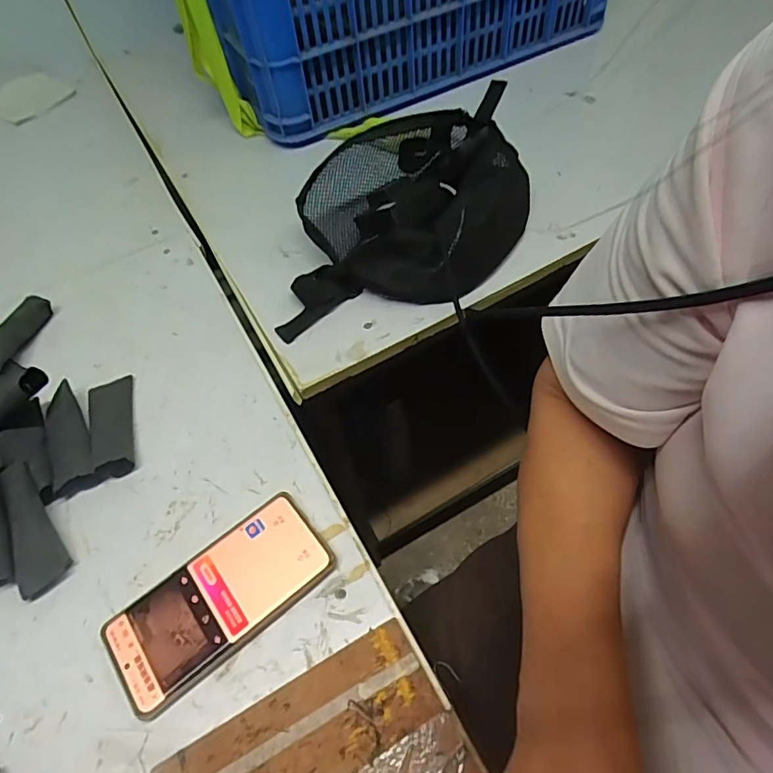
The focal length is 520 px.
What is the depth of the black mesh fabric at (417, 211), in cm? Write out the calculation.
Opposite edges: (506, 83), (284, 341)
True size across the line of sight ≈ 35.2 cm
Apparent size = sqrt((506 - 284)^2 + (341 - 83)^2) = 340 px
Distance = focal length * true size / apparent size = 520 * 35.2 / 340 = 53.8 cm
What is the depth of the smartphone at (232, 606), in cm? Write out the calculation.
Opposite edges: (120, 680), (315, 530)
True size across the line of sight ≈ 18.0 cm
Apparent size = sqrt((315 - 120)^2 + (680 - 530)^2) = 246 px
Distance = focal length * true size / apparent size = 520 * 18.0 / 246 = 38.0 cm
